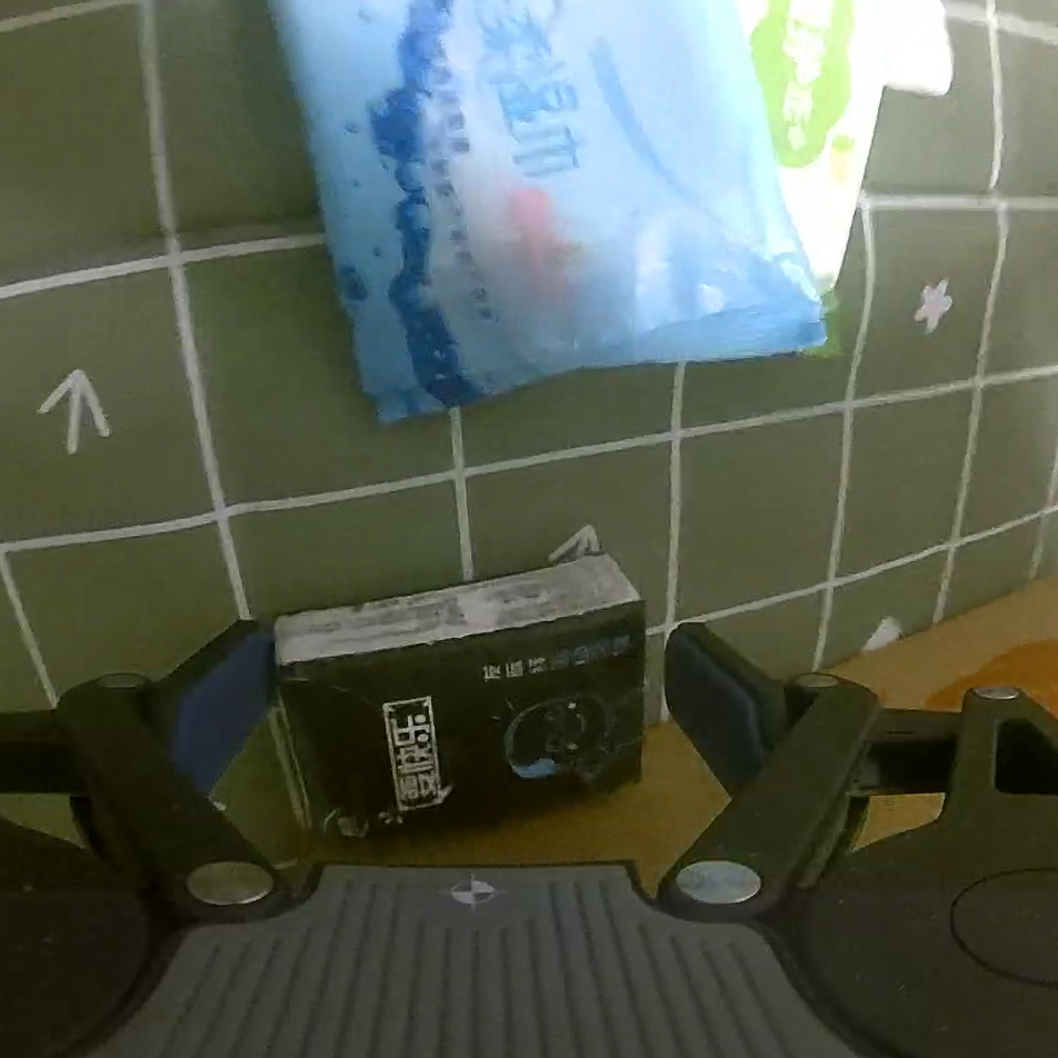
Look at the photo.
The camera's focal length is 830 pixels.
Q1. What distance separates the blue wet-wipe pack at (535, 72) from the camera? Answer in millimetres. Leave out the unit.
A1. 112

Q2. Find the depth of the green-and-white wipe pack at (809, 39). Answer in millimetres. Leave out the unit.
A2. 125

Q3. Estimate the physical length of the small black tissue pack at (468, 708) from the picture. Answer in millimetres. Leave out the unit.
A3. 71

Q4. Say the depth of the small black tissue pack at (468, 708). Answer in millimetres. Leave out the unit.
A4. 148

